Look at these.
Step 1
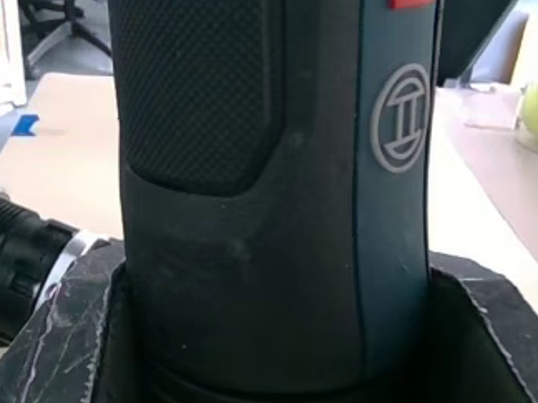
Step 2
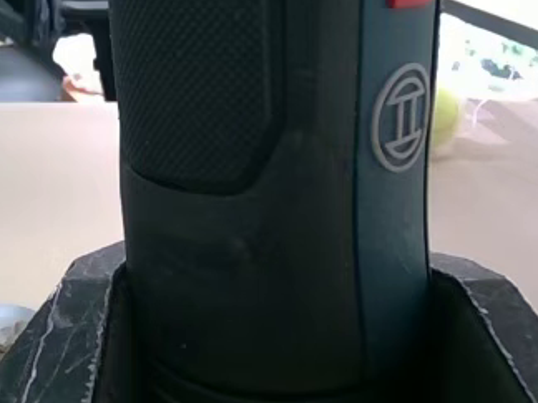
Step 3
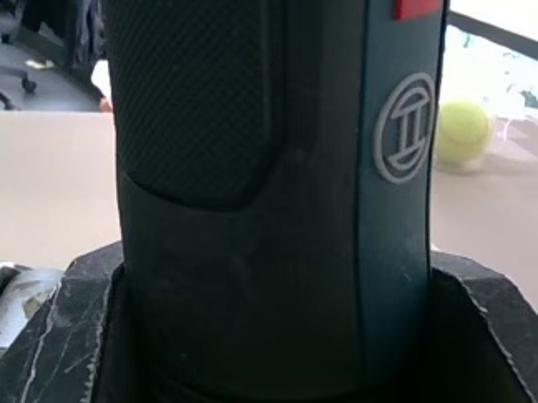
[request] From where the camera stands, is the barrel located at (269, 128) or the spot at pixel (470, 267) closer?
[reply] the barrel located at (269, 128)
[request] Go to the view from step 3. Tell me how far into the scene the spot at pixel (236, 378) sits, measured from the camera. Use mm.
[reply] 74 mm
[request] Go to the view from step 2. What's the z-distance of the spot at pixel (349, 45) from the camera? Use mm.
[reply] 61 mm
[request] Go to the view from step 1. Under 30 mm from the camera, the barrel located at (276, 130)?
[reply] no
